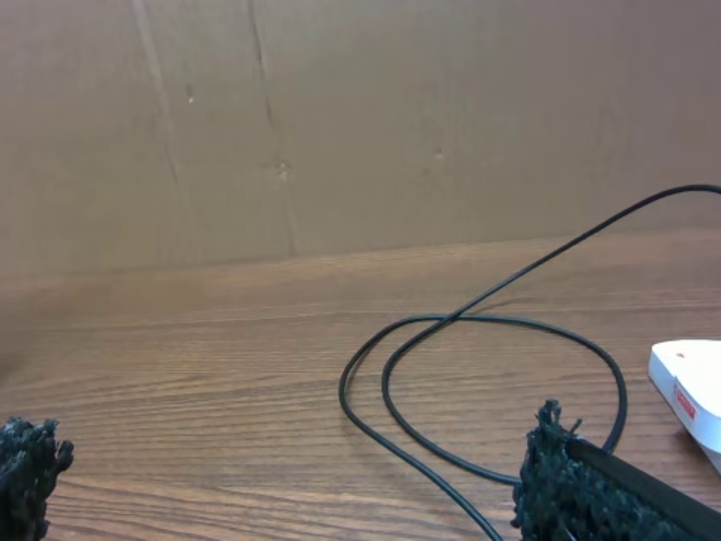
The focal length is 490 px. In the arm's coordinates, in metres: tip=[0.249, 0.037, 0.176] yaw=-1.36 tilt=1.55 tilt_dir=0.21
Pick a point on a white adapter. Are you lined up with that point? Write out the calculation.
White adapter: at (712, 376)
Going straight down, the gripper lands: below the picture
Gap right in the picture ≈ 0.218 m
Gap up in the picture ≈ 0.154 m
Picture right, in the arm's axes = (cos(yaw), sin(yaw)) = (cos(-1.36), sin(-1.36)) = (0.209, -0.978)
Picture up, in the arm's axes = (-sin(yaw), cos(yaw)) = (0.978, 0.209)
Move = gap right × picture right + gap up × picture up = 0.218 × (0.209, -0.978) + 0.154 × (0.978, 0.209) = (0.196, -0.181) m
Goal = tip + move = (0.249, 0.037) + (0.196, -0.181) = (0.445, -0.144) m
Distance to move = √(0.196² + (-0.181)²) = 0.267 m
Lined up (within 0.02 m)? 0.267 ≥ 0.02, so no
